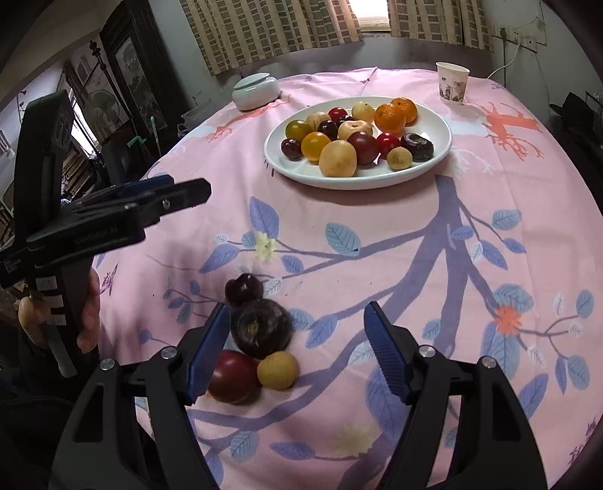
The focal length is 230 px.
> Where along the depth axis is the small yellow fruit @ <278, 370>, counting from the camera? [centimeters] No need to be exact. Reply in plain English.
The z-distance from the camera to the small yellow fruit @ <278, 370> is 13cm.
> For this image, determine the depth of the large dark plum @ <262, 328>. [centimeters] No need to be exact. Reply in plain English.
The distance between the lens and the large dark plum @ <262, 328> is 16cm.
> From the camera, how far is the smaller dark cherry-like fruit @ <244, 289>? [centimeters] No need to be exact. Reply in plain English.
From the lens, the smaller dark cherry-like fruit @ <244, 289> is about 18cm away.
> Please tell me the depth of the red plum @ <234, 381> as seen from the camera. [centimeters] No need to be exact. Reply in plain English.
In this image, the depth of the red plum @ <234, 381> is roughly 13cm.
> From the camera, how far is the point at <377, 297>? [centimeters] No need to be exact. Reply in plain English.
The photo places the point at <377, 297> at a depth of 17cm.
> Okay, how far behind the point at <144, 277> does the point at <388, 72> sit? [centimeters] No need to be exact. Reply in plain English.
The depth of the point at <388, 72> exceeds that of the point at <144, 277> by 25cm.
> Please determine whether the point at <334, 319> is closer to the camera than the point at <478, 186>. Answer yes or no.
Yes
